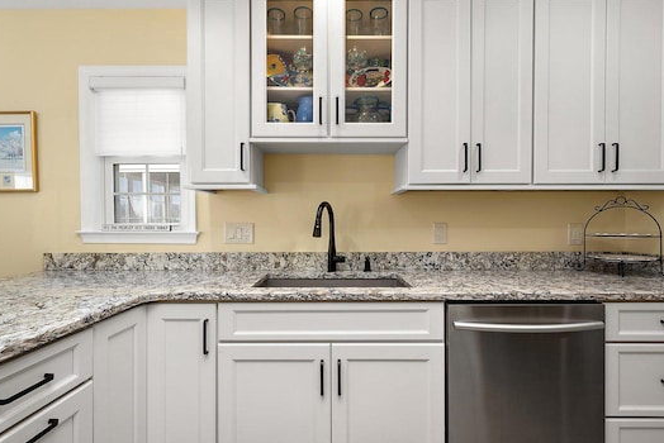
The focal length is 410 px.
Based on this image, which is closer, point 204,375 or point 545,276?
point 204,375

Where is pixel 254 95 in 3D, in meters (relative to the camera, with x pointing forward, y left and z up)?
(2.00, 0.37, 0.61)

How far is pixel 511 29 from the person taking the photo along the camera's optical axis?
6.57 ft

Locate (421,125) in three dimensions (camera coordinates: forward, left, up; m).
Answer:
(2.00, -0.43, 0.46)

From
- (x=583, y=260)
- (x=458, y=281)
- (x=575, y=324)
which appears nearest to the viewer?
(x=575, y=324)

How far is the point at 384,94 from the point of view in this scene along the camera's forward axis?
2.04 m

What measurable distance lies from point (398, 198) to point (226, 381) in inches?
52.2

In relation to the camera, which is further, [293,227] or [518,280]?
[293,227]

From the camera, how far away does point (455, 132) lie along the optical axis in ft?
6.58

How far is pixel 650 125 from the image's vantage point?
2003 mm

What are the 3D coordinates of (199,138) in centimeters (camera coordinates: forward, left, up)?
(200, 64, 40)

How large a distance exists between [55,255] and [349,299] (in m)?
1.81

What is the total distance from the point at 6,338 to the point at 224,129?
4.18ft

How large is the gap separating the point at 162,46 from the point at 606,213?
2.69m

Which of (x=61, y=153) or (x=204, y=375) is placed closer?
(x=204, y=375)

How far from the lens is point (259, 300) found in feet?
5.43

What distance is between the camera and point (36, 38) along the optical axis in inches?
94.0

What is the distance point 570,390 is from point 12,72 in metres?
3.25

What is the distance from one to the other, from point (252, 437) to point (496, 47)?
2057mm

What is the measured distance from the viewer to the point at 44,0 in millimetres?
2319

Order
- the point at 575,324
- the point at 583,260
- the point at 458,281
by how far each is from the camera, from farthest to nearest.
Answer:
1. the point at 583,260
2. the point at 458,281
3. the point at 575,324

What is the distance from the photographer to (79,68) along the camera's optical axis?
238cm

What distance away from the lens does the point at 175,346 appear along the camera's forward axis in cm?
166
